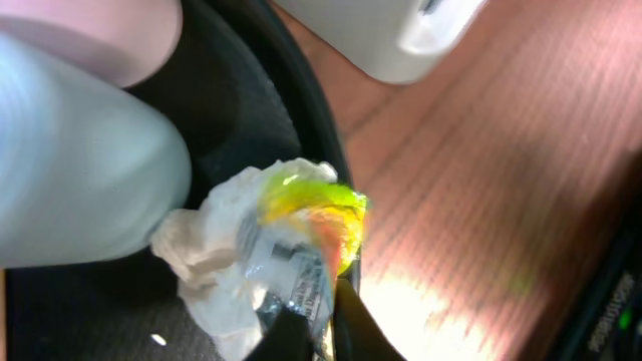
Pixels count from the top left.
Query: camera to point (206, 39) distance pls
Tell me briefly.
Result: Close to 6.3 in.
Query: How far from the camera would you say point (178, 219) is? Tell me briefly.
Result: I'd estimate 5.2 in.
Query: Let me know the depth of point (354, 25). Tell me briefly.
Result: It's 5.9 in away.
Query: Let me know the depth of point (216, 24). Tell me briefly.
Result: Roughly 6.3 in.
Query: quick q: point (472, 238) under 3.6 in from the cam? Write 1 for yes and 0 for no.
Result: 0
